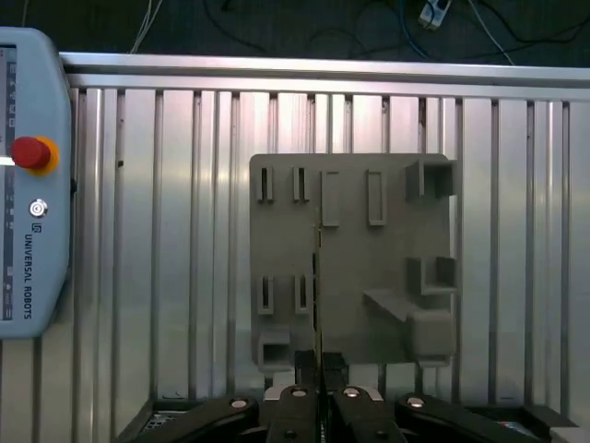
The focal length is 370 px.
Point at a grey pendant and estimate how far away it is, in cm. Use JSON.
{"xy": [31, 184], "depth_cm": 34.0}
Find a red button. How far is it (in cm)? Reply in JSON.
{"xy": [28, 152], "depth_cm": 32.1}
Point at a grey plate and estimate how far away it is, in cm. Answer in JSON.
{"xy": [388, 249], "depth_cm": 37.6}
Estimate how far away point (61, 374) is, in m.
0.370
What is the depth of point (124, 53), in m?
1.179
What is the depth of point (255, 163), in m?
0.375
